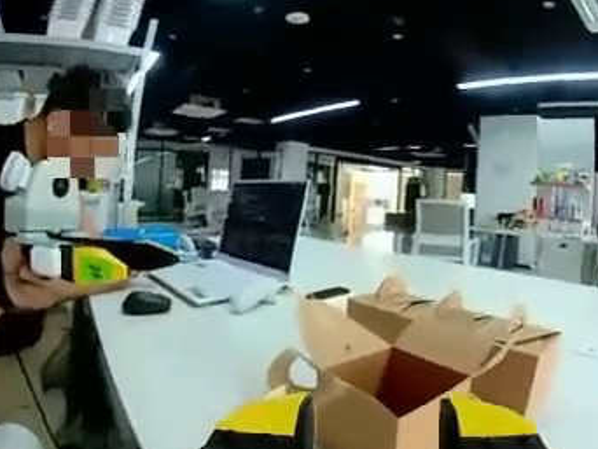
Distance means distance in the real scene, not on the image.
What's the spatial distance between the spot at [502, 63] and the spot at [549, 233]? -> It's about 6.3 feet.
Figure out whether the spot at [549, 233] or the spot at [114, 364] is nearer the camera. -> Going with the spot at [114, 364].
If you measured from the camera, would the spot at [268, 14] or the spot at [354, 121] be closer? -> Looks like the spot at [268, 14].
